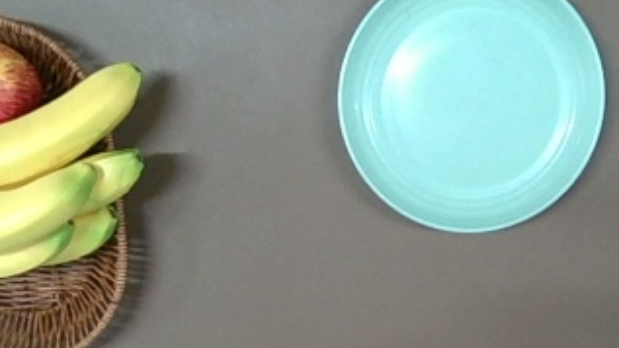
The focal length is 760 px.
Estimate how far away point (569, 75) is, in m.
0.574
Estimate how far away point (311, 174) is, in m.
0.608
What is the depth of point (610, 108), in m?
0.588
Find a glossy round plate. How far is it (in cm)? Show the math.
Location: (473, 81)
Opposite edges: (338, 97), (604, 97)
Span in pixels = 604 - 338 = 266 px
Physical span ≈ 19.9 cm
Distance from the camera = focal length · physical span / span in pixels = 760 · 19.9 / 266 = 56.9 cm
